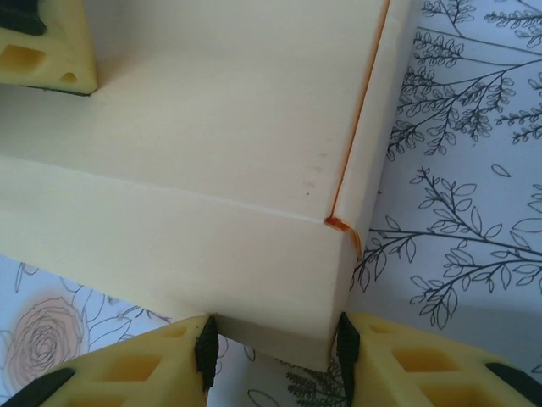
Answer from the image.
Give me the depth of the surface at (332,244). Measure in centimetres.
About 7cm.

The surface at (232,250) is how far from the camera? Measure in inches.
Around 3in.

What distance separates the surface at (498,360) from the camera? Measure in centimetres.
6cm from the camera.

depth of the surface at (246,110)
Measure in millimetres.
87mm, roughly.

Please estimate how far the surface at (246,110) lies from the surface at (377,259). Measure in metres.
It comes to 0.06m.

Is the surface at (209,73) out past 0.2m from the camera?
nope

